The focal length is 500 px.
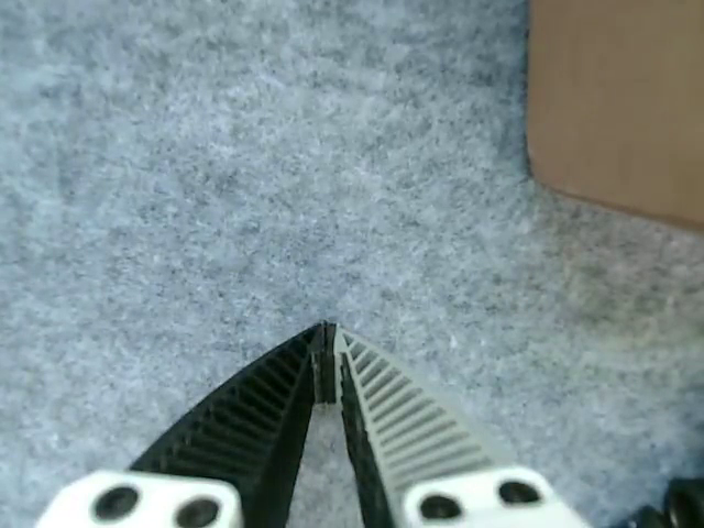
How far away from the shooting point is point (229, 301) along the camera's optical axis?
11.0cm

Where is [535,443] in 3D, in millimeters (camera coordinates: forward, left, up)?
(116, -45, -43)

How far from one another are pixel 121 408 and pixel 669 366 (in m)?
0.125

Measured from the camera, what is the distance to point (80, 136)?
4.02 inches

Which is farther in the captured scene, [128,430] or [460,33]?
[128,430]

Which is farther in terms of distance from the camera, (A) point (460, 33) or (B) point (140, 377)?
(B) point (140, 377)

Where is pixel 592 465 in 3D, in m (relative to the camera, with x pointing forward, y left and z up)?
(0.117, -0.058, -0.049)

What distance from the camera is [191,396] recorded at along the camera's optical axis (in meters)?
0.117

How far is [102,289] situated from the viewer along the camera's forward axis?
11.2cm

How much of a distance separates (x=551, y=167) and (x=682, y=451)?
0.079 metres

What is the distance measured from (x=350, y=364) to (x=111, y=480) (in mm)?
48

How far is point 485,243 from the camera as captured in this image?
0.340ft

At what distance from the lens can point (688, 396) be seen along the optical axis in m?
0.112

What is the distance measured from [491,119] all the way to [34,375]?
0.383 ft

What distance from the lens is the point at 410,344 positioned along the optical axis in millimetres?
111

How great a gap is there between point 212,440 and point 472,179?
0.227 feet

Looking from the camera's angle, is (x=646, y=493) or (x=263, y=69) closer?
(x=263, y=69)

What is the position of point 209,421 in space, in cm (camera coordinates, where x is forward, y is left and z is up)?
(9.0, 2.4, -2.9)

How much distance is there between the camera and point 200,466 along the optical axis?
81 millimetres

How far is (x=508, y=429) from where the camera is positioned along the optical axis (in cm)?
11.6
